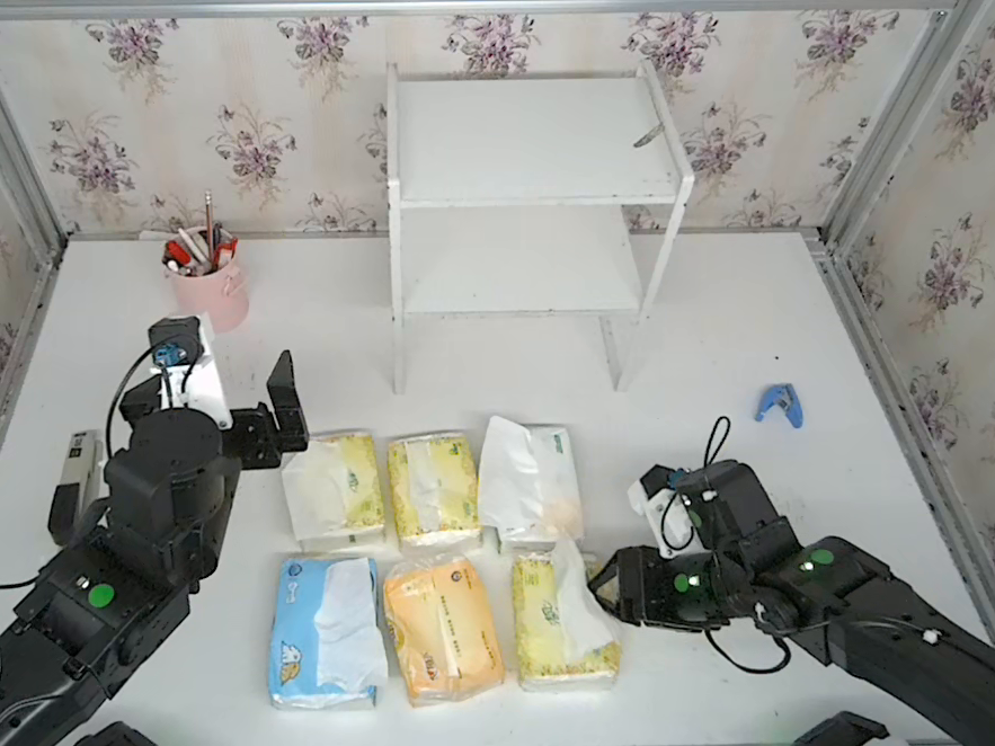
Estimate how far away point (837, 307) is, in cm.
116.7
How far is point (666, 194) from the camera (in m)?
0.805
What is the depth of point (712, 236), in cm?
124.9
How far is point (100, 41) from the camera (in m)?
1.017
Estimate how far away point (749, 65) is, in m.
1.073
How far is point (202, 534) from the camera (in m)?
0.545
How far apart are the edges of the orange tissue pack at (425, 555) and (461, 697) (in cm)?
14.1
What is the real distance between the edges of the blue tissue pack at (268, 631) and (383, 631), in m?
0.114
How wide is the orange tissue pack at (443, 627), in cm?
10.5
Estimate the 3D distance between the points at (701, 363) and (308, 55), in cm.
65.2
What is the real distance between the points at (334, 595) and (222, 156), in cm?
63.3
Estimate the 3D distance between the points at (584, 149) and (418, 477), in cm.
40.0
